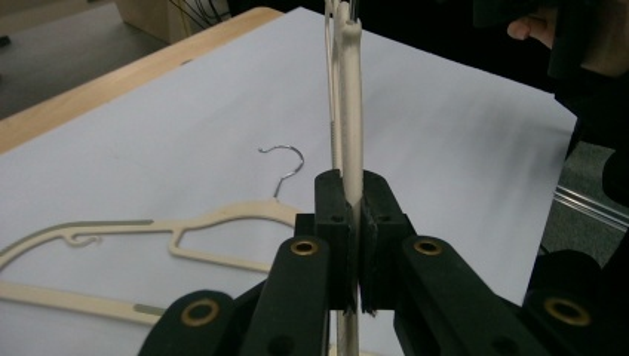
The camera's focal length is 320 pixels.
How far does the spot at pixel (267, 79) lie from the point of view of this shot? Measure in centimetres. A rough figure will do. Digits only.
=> 46
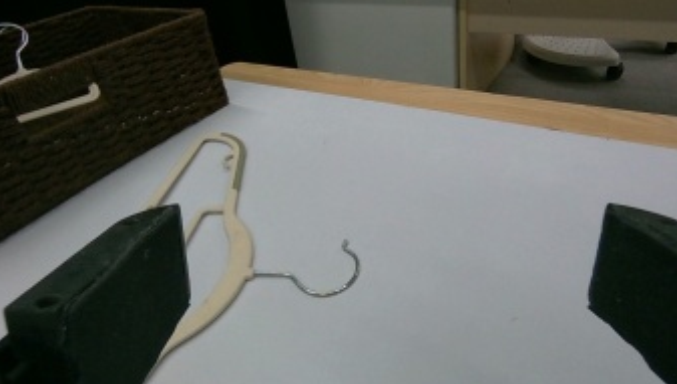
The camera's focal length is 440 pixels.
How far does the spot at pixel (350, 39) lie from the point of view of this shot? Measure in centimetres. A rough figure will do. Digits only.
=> 170
